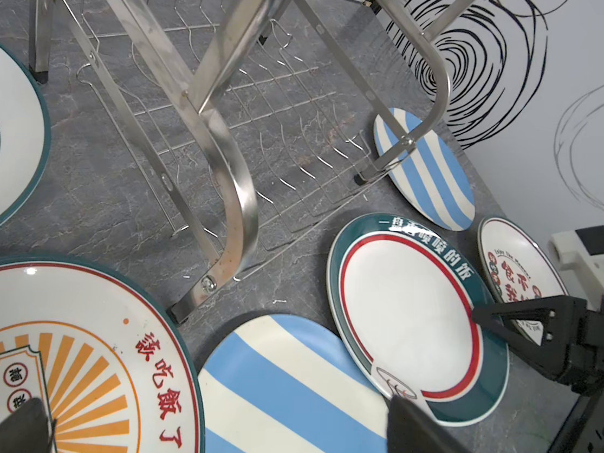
The surface at (272, 88) lies at a distance from the surface at (34, 235) of about 13.3 inches.
The surface at (142, 37) lies at a distance from the surface at (499, 217) of about 24.1 inches.
The surface at (315, 266) lies at a distance from the surface at (499, 17) of about 24.2 inches.
Measured from the camera, the closer of the surface at (34, 235) and the surface at (142, 37) is the surface at (142, 37).
In this photo, of the surface at (164, 261) and the surface at (272, 88), the one closer to the camera is the surface at (164, 261).
From the camera's viewpoint, the closer of the surface at (315, 266) and the surface at (499, 217) is the surface at (315, 266).
The surface at (499, 17) sits 28.6 inches from the camera.
